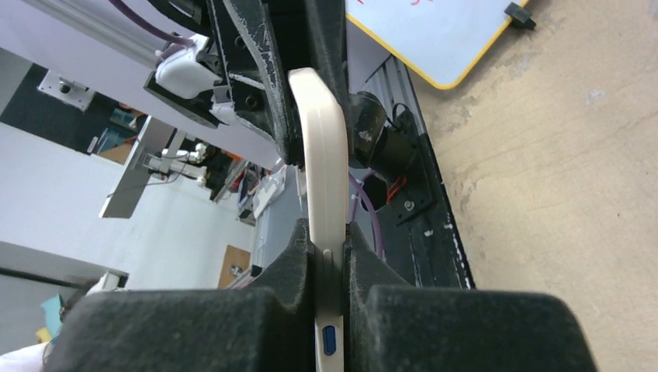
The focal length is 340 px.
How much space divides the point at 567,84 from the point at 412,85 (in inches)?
10.86

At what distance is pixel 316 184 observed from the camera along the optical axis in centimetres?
9.9

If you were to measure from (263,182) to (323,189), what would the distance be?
2.844ft

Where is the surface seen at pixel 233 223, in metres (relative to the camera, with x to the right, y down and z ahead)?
(-0.921, 0.288, 3.034)

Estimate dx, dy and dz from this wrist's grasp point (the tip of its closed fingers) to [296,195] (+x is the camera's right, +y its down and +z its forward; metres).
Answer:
(-0.093, -0.005, 0.663)

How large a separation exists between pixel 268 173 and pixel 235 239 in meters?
1.987

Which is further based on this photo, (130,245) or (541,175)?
(130,245)

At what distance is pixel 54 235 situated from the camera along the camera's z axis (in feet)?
7.427

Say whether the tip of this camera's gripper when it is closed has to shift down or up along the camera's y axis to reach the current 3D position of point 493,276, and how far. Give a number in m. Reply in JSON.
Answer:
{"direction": "down", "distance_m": 0.070}

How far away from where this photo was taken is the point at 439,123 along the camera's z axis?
493mm

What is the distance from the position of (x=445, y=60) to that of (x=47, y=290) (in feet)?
8.824

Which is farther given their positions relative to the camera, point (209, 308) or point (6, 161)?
point (6, 161)

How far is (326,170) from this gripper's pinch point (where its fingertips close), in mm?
57

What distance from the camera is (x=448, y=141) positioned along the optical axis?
0.463 meters

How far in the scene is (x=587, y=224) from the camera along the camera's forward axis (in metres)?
0.283

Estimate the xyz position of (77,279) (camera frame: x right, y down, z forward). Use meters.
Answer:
(-1.720, 0.587, 2.224)

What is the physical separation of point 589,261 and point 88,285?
2780mm

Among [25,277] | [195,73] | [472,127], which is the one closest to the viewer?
[195,73]

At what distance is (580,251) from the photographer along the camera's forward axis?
0.279 m

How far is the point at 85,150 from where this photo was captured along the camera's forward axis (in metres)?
1.014

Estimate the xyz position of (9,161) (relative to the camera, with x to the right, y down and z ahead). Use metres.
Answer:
(-2.243, -0.207, 2.295)

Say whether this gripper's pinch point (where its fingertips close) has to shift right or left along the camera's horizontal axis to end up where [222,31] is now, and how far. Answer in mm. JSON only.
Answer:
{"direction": "left", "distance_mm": 57}

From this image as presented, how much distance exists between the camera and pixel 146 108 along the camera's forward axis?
3.088ft

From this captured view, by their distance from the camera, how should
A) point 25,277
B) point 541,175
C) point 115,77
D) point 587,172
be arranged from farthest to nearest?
point 25,277
point 115,77
point 541,175
point 587,172

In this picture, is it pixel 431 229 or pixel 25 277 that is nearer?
pixel 431 229

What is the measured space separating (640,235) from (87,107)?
1.268 m

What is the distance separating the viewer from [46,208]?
2.298 meters
